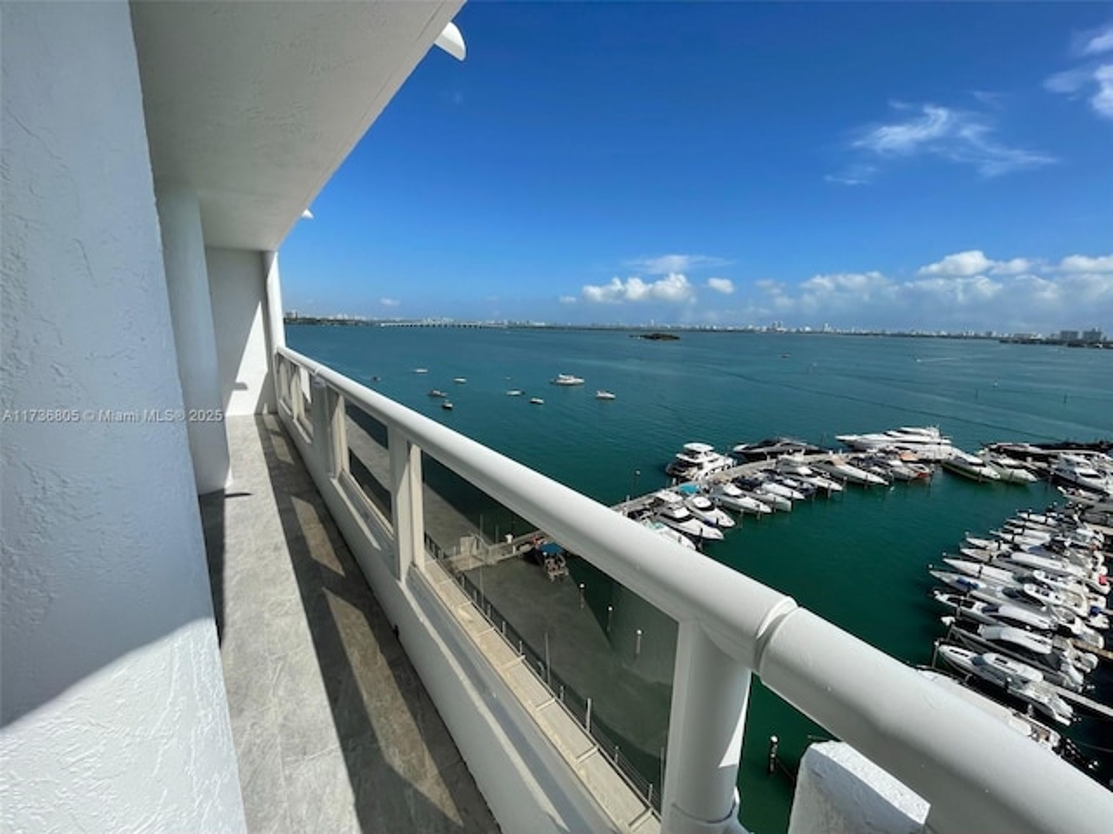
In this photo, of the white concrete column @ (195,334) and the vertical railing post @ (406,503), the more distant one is the white concrete column.
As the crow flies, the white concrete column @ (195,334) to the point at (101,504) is 3.12 metres.
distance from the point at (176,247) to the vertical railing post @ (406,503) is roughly 3.12 metres
